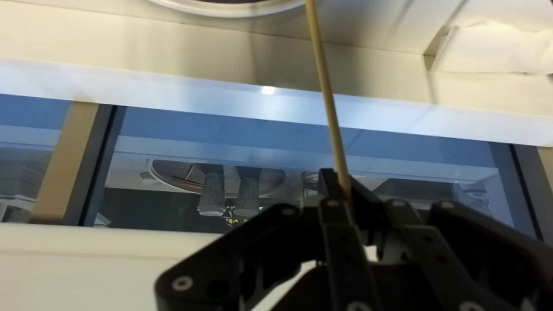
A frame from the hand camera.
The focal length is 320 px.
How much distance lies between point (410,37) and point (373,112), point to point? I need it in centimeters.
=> Roughly 13.2 cm.
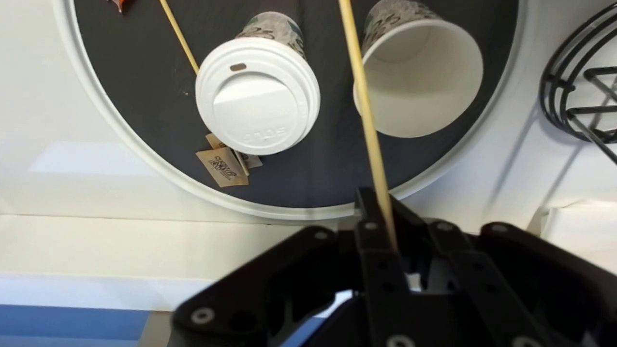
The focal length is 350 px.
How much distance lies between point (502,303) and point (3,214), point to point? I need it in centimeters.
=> Roughly 73.3 cm.
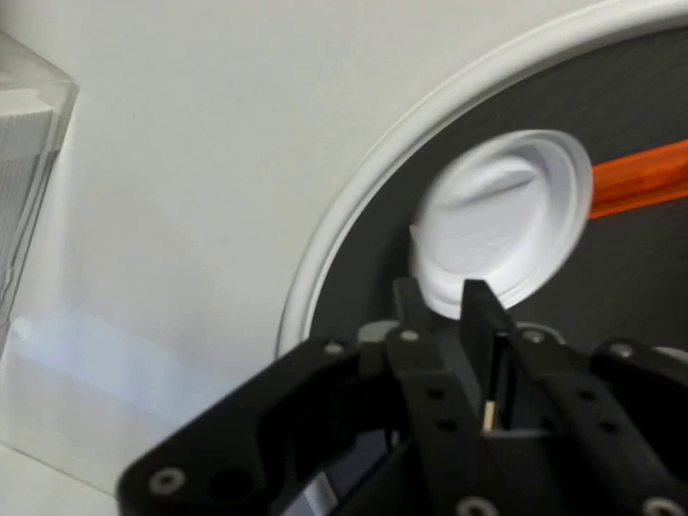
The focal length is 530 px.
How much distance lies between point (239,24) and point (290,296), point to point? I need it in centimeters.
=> Roughly 15.5 cm.
